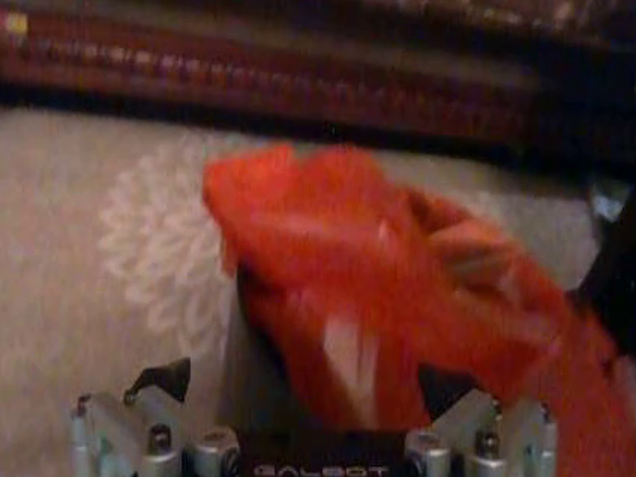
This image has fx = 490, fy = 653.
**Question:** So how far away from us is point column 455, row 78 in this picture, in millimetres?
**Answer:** Approximately 939 millimetres.

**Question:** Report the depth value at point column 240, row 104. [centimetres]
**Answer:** Approximately 84 centimetres.

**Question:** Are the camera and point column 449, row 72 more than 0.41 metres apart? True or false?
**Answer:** True.

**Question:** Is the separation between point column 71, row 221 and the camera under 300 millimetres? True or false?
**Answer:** False.

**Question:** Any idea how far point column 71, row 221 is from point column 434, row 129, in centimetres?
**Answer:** Approximately 66 centimetres.

